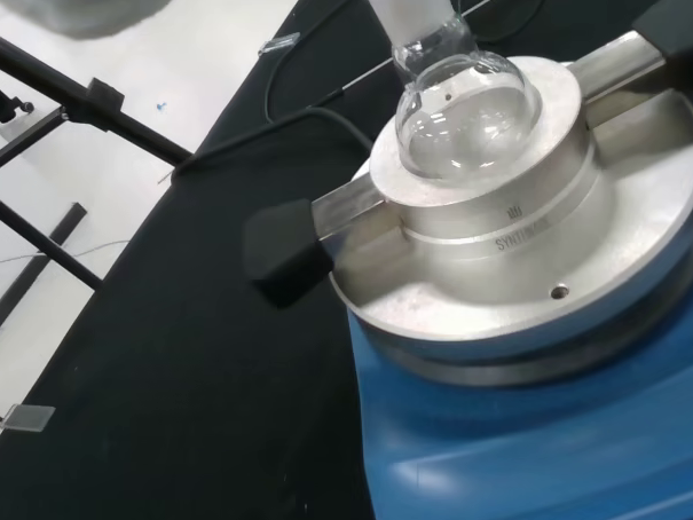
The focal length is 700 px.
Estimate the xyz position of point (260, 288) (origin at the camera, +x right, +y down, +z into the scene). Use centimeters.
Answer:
(-3.1, 1.0, 25.3)

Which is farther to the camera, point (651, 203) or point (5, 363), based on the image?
point (5, 363)

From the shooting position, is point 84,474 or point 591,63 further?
point 84,474

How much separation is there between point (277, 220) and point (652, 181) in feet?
0.44

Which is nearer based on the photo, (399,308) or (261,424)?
(399,308)

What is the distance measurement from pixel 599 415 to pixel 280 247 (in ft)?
0.40

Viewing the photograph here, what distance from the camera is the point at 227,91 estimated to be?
93.80 inches

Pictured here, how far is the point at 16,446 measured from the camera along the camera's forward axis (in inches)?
18.00

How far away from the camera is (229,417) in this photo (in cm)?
38.3

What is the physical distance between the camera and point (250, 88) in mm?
672

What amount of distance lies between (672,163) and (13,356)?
94.06 inches

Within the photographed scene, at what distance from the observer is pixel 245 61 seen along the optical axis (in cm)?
246.9

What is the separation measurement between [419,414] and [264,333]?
0.596 feet

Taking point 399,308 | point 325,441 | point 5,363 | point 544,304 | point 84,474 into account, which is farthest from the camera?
point 5,363

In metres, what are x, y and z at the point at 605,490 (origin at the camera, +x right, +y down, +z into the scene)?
(0.076, 0.068, 0.206)

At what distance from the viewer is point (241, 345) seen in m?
0.42

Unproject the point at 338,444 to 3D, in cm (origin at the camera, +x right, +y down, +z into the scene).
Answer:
(-0.4, 8.9, 33.5)

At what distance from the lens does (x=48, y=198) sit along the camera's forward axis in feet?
9.08

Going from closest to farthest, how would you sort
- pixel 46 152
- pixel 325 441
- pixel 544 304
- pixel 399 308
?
1. pixel 544 304
2. pixel 399 308
3. pixel 325 441
4. pixel 46 152

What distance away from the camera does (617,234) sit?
222 mm

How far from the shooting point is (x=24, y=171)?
8.933 feet

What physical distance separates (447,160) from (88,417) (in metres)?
0.31

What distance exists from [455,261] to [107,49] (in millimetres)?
3210
